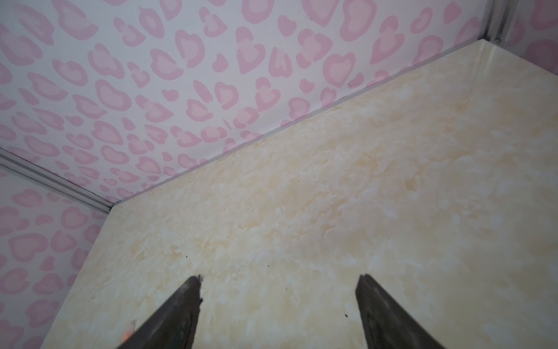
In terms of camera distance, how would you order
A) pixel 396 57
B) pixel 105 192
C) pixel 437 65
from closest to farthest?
pixel 437 65, pixel 396 57, pixel 105 192

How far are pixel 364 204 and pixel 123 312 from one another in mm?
525

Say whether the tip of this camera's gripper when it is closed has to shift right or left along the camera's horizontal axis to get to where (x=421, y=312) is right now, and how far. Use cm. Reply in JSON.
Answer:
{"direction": "right", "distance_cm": 16.2}

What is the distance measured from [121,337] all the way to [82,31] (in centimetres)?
55.6

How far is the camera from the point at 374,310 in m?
0.077

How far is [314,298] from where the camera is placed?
0.889 feet

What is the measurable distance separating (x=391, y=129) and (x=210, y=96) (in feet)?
1.327

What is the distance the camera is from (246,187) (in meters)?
0.450

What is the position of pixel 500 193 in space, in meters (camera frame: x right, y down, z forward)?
(0.279, 0.021, 0.244)

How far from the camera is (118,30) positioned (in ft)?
1.227

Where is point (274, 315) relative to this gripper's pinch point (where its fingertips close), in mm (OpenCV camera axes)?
(-3, 139, 187)

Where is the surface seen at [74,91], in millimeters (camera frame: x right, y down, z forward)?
(-467, -180, 448)

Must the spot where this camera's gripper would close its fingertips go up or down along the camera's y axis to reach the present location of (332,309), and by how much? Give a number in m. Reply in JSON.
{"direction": "down", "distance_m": 0.114}

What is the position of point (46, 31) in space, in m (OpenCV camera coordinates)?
(-0.436, -0.255, 0.368)

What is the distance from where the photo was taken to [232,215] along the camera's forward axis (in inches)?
16.61

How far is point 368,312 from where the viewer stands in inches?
3.23

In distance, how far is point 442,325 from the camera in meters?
0.206

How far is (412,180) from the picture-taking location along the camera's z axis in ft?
0.973

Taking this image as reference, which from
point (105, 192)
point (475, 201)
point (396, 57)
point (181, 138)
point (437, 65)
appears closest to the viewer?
point (475, 201)

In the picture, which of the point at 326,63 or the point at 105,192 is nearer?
the point at 326,63

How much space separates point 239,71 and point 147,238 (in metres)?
0.458

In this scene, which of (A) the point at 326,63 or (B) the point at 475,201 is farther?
(A) the point at 326,63

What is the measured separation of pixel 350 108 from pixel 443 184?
23.4 centimetres

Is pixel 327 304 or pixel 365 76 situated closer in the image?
pixel 327 304

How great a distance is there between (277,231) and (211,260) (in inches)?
5.76

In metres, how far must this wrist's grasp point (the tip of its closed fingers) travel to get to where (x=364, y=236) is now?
0.231

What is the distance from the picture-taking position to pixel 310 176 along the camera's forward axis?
38.6 cm
